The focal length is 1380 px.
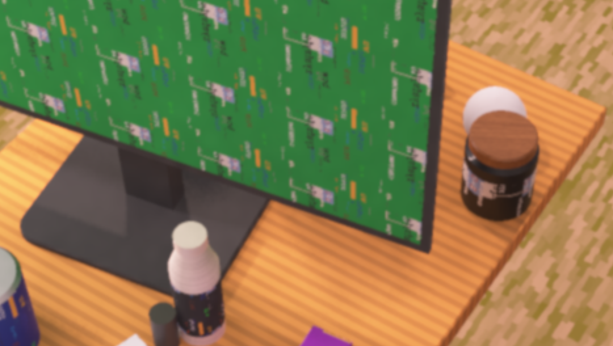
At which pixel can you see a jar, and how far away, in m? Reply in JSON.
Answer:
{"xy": [499, 165], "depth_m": 1.328}

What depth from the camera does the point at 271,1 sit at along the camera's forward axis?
1.096 m

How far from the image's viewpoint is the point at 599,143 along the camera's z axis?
2.548 metres

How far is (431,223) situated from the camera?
3.989 feet

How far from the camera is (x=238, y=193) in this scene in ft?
4.637

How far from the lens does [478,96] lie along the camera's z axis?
1427mm

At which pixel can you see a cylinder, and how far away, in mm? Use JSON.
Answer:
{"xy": [164, 328], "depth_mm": 1269}

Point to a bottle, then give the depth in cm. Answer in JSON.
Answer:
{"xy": [196, 286], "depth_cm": 123.2}

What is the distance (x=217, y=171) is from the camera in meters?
1.298

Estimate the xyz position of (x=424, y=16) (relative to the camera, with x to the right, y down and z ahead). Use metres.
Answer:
(0.089, -0.118, 1.034)

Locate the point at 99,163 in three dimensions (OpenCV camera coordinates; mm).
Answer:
(-217, -10, 1443)

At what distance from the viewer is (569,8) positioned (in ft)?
9.138

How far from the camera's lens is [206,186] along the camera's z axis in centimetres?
142.0
